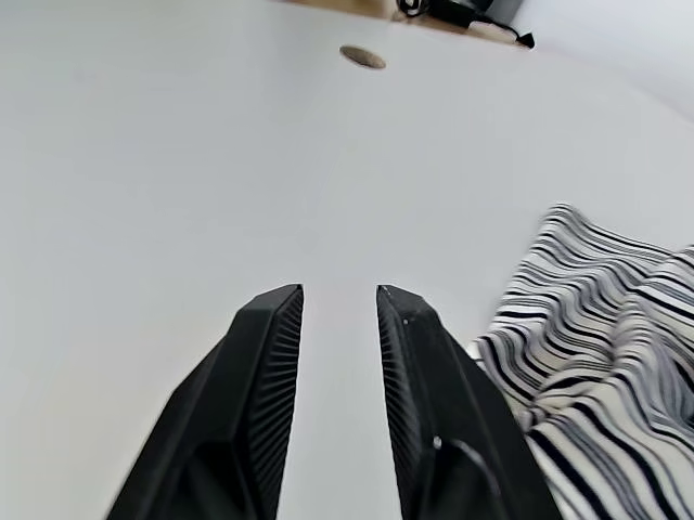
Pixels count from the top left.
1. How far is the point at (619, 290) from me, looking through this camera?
That's 0.212 meters.
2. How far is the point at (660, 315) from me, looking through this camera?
That's 0.205 meters.
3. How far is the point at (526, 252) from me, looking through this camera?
That's 0.219 meters.
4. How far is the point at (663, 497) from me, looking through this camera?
That's 0.122 meters.
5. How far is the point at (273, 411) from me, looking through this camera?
That's 0.064 meters.
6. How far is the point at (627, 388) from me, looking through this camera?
That's 0.148 meters.
